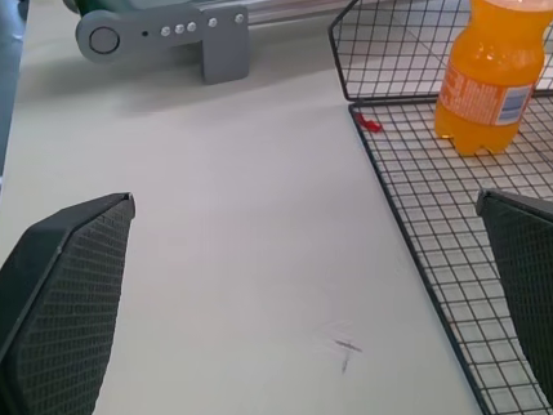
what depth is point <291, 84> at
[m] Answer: 0.458 meters
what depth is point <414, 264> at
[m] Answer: 0.315 meters
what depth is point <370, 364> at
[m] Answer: 0.268 meters
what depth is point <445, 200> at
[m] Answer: 0.355 meters
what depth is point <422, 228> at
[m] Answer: 0.336 meters
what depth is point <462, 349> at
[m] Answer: 0.275 meters
